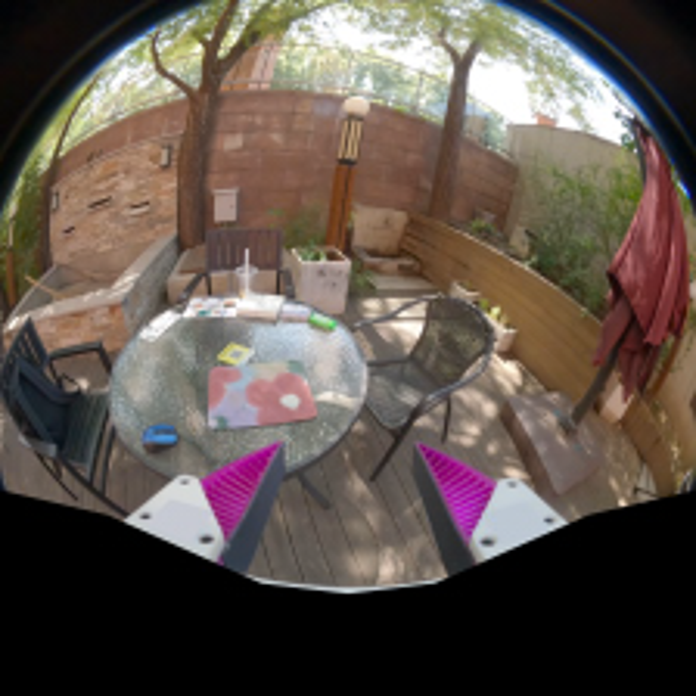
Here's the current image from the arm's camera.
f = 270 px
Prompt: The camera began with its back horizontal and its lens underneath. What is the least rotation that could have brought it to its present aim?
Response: 54°

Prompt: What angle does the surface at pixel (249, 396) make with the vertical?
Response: 88°

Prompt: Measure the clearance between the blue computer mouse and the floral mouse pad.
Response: 8.3 centimeters

